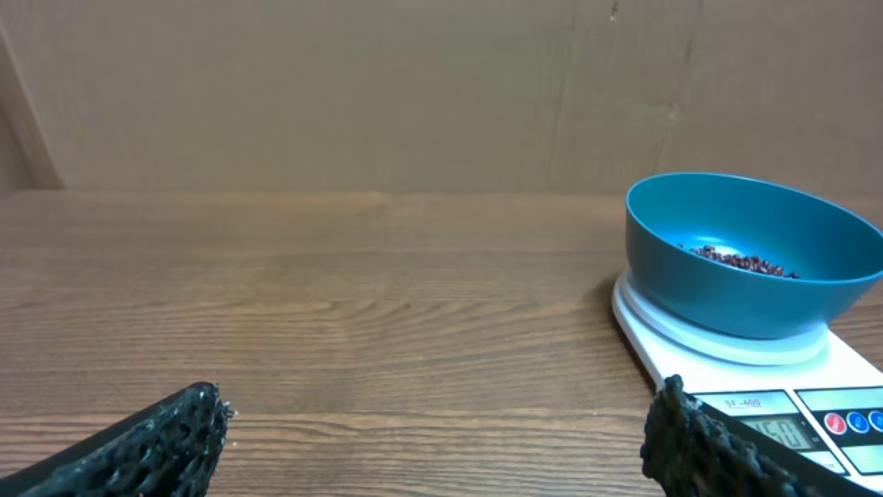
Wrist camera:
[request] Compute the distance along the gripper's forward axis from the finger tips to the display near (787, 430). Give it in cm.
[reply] Approximately 12.3 cm.
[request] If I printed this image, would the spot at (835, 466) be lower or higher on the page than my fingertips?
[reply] Lower.
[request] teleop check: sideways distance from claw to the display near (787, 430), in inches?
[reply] 8.2 in right.
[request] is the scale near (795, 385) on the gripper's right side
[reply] Yes.
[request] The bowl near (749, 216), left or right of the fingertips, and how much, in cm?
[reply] 26.7 cm right.
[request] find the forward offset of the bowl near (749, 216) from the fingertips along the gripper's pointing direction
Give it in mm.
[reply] Approximately 291 mm.
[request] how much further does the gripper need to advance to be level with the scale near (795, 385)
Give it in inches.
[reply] Approximately 6.0 in.
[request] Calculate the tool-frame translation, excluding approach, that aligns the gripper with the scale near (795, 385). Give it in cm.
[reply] 23.3 cm right, 13.7 cm down.
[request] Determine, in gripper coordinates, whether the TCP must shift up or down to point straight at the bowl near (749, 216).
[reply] Down.
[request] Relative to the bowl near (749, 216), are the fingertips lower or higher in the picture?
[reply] Lower.
